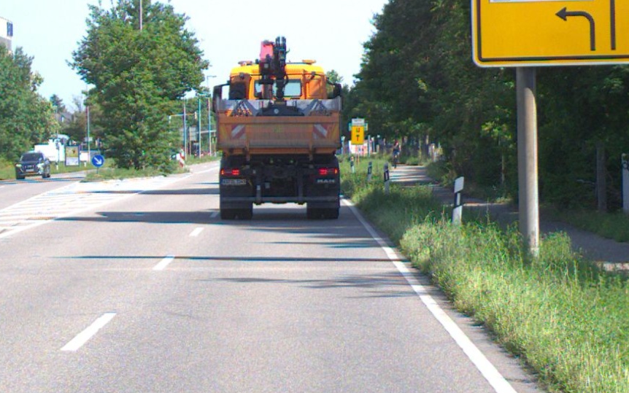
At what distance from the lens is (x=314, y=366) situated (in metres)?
16.9

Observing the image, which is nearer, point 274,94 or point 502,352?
point 502,352

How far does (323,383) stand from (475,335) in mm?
3843

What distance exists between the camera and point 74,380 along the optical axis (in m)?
15.8

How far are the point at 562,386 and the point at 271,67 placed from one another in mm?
40166

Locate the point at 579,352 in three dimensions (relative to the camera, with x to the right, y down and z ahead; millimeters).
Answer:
(1650, 964, 15535)

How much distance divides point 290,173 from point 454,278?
23.5 meters

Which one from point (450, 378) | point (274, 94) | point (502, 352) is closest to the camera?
point (450, 378)

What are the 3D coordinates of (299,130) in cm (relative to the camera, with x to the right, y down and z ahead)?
(-29, -132, 4972)

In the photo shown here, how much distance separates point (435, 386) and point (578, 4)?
16792 mm

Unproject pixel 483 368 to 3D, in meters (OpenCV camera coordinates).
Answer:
(1.14, 1.15, 16.87)

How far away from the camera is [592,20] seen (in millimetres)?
31679

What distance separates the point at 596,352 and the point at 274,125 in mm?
34382

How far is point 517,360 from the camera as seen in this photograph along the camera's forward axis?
17.3 meters

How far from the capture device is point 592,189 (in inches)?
2015

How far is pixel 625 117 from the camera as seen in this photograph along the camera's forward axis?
166 ft

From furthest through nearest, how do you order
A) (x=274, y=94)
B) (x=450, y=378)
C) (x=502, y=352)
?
1. (x=274, y=94)
2. (x=502, y=352)
3. (x=450, y=378)

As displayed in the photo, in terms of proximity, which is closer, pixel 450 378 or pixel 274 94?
pixel 450 378

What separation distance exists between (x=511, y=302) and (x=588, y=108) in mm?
30054

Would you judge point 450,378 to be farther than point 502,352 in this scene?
No

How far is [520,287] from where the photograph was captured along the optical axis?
22.0 m

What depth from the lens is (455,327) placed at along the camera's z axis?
20.3 metres

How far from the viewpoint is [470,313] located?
73.0 ft
